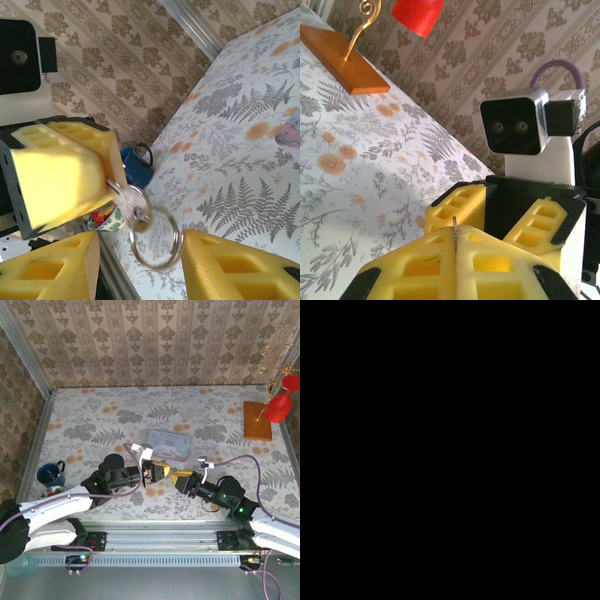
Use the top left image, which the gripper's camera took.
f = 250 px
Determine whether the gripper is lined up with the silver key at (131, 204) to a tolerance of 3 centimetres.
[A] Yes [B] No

[A]

